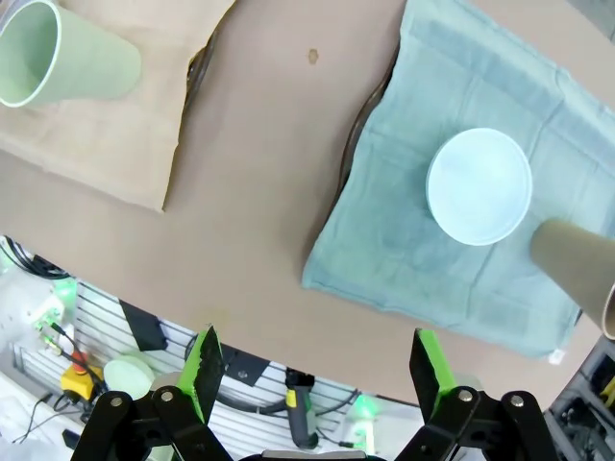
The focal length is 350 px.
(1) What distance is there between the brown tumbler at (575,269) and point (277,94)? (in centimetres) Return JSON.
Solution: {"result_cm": 35.0}
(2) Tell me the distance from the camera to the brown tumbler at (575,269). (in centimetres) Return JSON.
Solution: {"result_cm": 27.8}
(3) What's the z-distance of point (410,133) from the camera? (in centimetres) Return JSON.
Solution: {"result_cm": 32.8}
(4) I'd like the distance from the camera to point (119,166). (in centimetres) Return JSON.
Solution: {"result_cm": 34.2}
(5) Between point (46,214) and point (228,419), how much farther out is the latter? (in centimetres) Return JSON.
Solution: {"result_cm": 28.5}
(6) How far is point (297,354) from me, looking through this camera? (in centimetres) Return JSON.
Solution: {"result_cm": 42.7}
